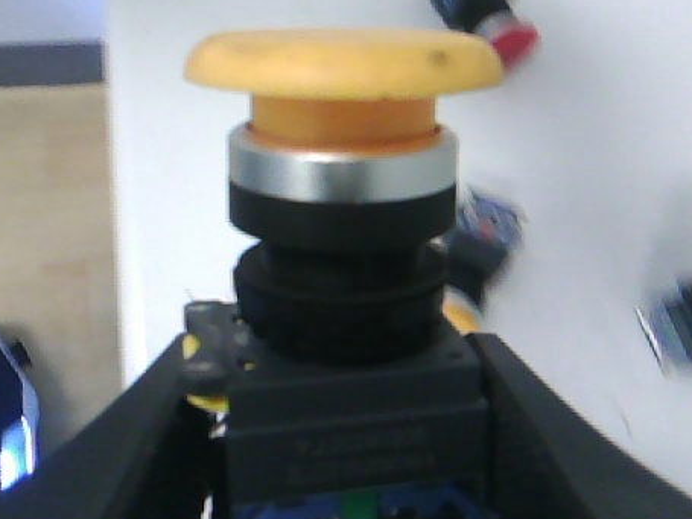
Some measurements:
measured depth of the spot at <146, 306> ... 358 mm
camera depth of the spot at <571, 157> ... 428 mm
depth of the spot at <88, 323> ... 1100 mm
depth at the spot at <263, 22> ... 420 mm
